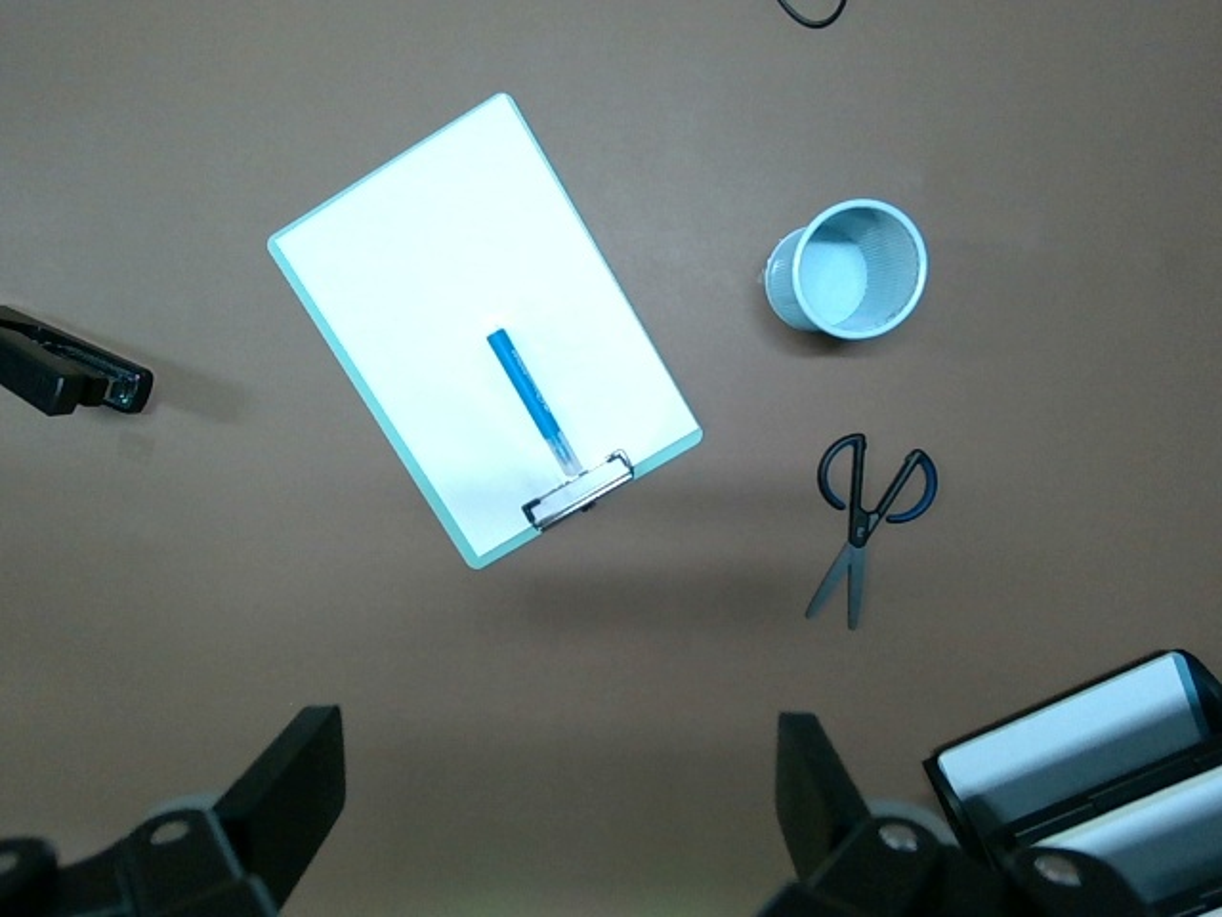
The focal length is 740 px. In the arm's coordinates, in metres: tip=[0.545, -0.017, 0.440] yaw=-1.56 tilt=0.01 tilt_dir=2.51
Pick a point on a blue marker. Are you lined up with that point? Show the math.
Blue marker: at (531, 400)
Where the gripper would land: (599, 471)
Gap right in the picture ~ -0.051 m
Gap up in the picture ~ 0.059 m
Picture right, in the arm's axes = (cos(yaw), sin(yaw)) = (cos(-1.56), sin(-1.56)) = (0.011, -1.000)
Picture up, in the arm's axes = (-sin(yaw), cos(yaw)) = (1.000, 0.011)
Move = gap right * picture right + gap up * picture up = -0.051 * (0.011, -1.000) + 0.059 * (1.000, 0.011) = (0.058, 0.052) m
Goal = tip + move = (0.545, -0.017) + (0.058, 0.052) = (0.603, 0.035) m
Distance to move = sqrt(0.058**2 + 0.052**2) = 0.078 m
Lined up (within 0.02 m)? 0.078 >= 0.02, so no
